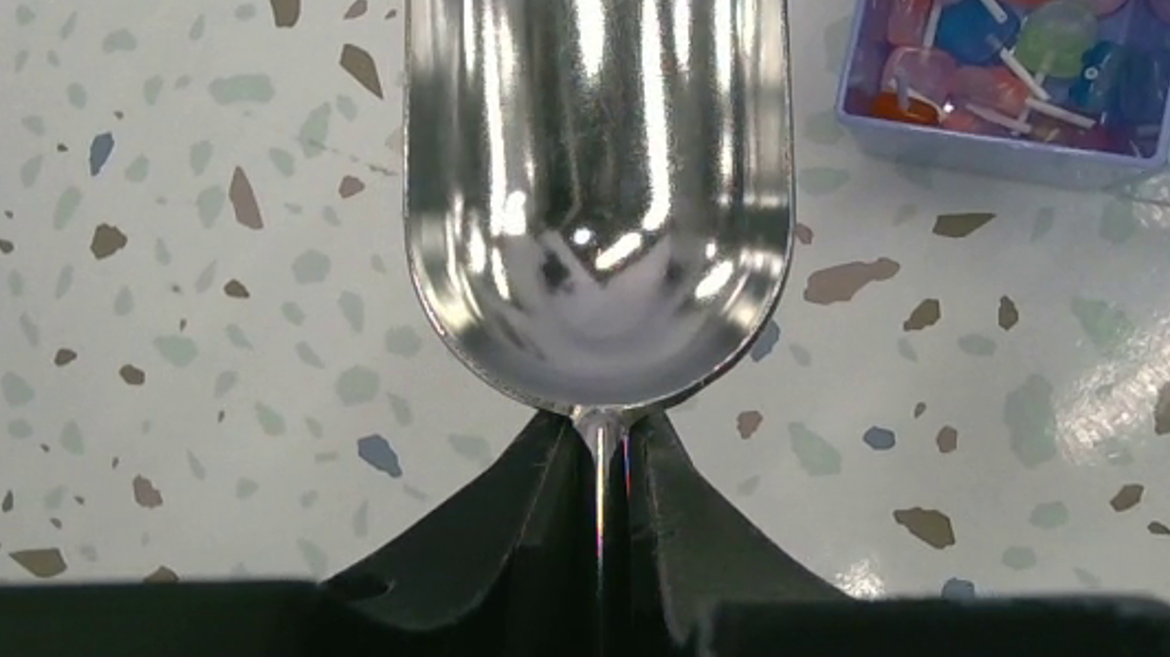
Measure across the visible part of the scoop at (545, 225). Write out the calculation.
True size: about 5.6 cm
Opposite edges: (405, 225), (792, 225)
Apparent size = 792 - 405 = 387 px
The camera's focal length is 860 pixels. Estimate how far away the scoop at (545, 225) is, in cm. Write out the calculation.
Distance from the camera = focal length * true size / apparent size = 860 * 5.6 / 387 = 12.4 cm
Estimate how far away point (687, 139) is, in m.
0.12
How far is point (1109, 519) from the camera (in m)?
0.26
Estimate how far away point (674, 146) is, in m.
0.12
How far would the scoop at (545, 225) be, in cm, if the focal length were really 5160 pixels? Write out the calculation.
Distance from the camera = focal length * true size / apparent size = 5160 * 5.6 / 387 = 74.7 cm
